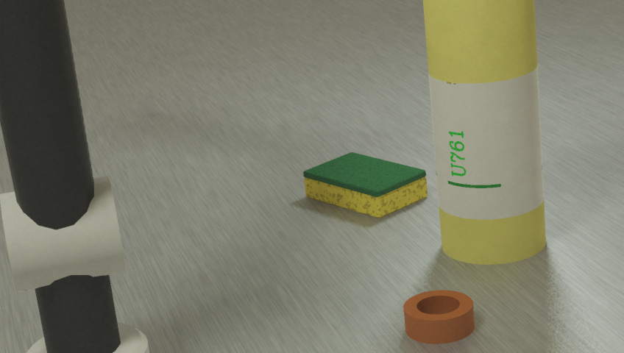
Q: how far away is the surface at (374, 26) from the camera in this shot
Report lengths in cm. Digits only.
A: 191.0
Q: Can you tell how far the surface at (239, 15) is from the camera (cm)? Digits only.
A: 207.4
Q: Let me know the depth of the sponge at (366, 184). Report lengths in cm. Digits only.
A: 120.1
Q: Who's farther from the camera here, the surface at (513, 145) or the surface at (16, 154)?
A: surface at (513, 145)
Q: the surface at (44, 229) further than 100 cm from cam
A: No.
Q: Say the depth of the surface at (77, 263). Report lengths in cm. Digits only.
A: 87.2
Q: Could you estimate how far the surface at (531, 236) is from the camera (cm)? Digits only.
A: 107.3
